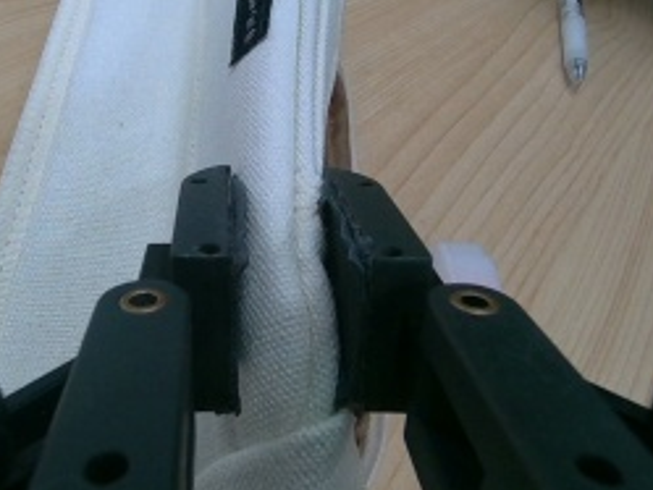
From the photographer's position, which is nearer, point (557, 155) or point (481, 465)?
point (481, 465)

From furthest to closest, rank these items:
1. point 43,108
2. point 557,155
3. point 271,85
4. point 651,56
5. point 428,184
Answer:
point 651,56, point 557,155, point 428,184, point 43,108, point 271,85

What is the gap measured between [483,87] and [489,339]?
23.6 cm

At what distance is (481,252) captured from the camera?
8.63 inches

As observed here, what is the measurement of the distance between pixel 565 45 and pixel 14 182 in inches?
11.24

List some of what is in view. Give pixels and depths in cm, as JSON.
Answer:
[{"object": "pencil case", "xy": [169, 161], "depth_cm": 18.3}]

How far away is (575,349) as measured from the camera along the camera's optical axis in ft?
0.720

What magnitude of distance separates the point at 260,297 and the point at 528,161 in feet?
0.656

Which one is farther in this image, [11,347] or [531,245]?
[531,245]

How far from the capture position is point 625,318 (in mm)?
236

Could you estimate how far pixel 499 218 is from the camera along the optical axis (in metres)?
0.241

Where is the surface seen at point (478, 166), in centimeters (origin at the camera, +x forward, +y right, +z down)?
(25.3, 6.3, -3.4)

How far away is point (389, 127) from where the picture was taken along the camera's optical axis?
24.7 cm

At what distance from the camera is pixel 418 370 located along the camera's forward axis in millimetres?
85

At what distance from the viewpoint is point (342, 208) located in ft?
0.326

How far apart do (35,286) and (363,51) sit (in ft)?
0.601

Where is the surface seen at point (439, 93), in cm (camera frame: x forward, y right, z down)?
(27.0, 5.1, -7.0)

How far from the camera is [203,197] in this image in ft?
0.327
